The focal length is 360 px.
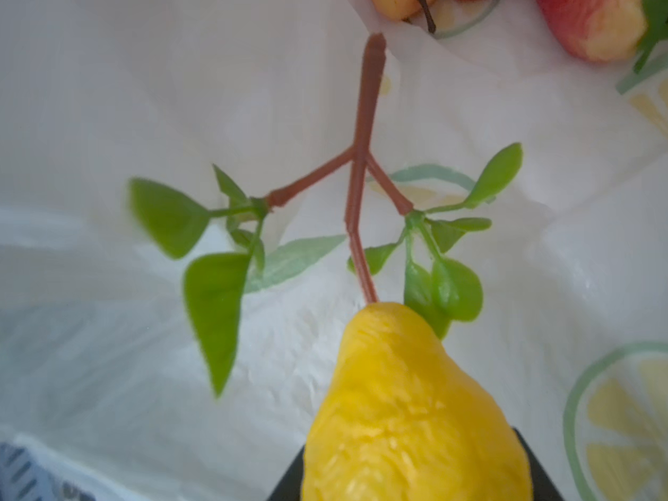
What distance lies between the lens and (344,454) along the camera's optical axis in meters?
0.066

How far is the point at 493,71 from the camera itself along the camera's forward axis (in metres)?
0.188

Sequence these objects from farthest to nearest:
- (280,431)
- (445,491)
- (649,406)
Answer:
1. (280,431)
2. (649,406)
3. (445,491)

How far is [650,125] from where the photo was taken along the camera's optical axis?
0.151m

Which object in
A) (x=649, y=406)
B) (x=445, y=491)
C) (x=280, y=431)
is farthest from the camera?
(x=280, y=431)

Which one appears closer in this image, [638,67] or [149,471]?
[638,67]

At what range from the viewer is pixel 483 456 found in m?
0.059

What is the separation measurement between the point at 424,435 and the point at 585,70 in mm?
201

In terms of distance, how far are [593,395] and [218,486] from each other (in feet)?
0.638

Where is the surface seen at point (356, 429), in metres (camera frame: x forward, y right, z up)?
(0.068, 0.005, -0.032)

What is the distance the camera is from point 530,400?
0.503 feet

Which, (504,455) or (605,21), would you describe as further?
(605,21)

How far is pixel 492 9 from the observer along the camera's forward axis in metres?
0.196

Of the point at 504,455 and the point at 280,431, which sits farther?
the point at 280,431

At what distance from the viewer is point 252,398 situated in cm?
21.0

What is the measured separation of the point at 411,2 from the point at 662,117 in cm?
15.4

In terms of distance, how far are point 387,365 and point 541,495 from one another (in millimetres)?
40

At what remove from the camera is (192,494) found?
0.679ft

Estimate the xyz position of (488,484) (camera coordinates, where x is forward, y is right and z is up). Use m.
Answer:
(0.057, 0.027, -0.038)

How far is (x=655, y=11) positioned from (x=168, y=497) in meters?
0.345

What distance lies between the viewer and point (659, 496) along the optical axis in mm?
124

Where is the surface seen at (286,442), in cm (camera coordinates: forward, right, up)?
(19.6, -2.3, -9.4)

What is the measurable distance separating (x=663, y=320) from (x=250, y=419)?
213 mm
